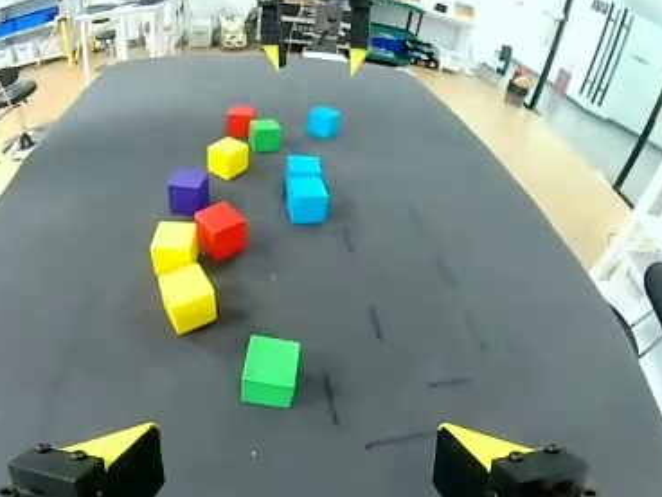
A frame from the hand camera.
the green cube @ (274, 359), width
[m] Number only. 0.030
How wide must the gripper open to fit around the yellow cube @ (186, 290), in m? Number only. 0.032
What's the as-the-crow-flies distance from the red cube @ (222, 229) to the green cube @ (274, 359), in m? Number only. 0.117
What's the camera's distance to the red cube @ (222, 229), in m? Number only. 0.277
